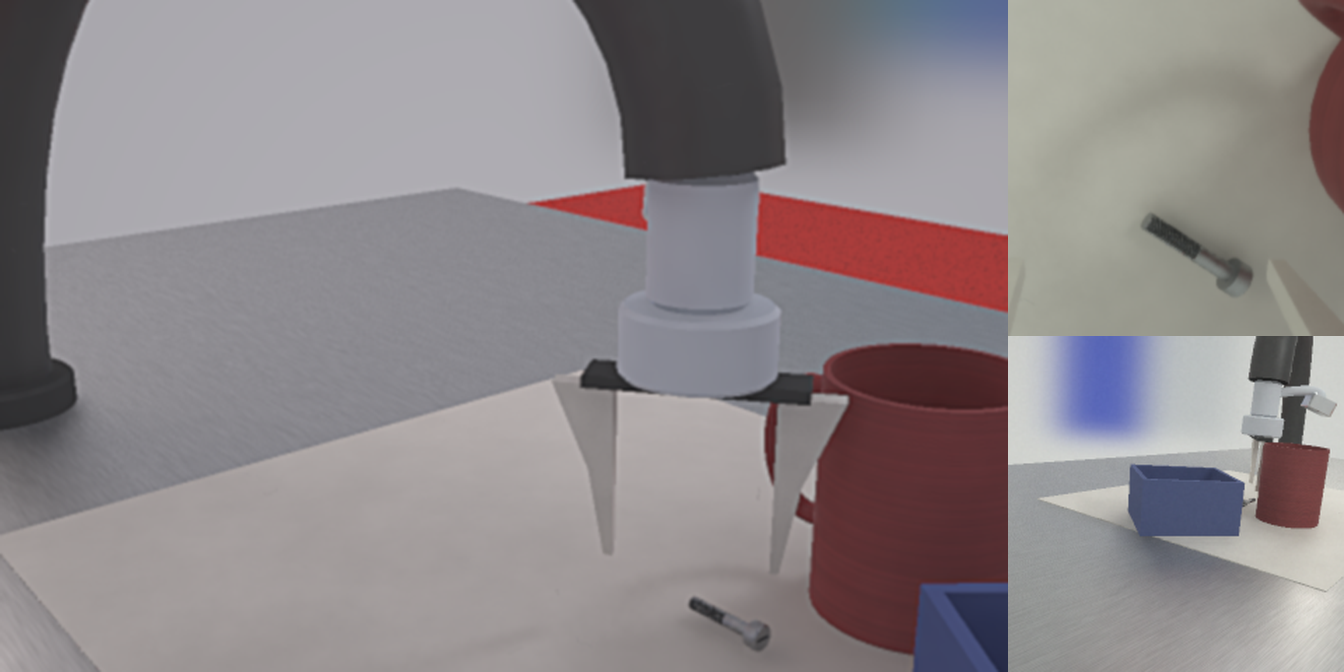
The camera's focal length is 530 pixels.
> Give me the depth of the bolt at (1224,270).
Roughly 6.7 inches.
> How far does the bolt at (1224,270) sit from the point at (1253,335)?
That's roughly 1.4 inches.
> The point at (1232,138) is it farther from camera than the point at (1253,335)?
no
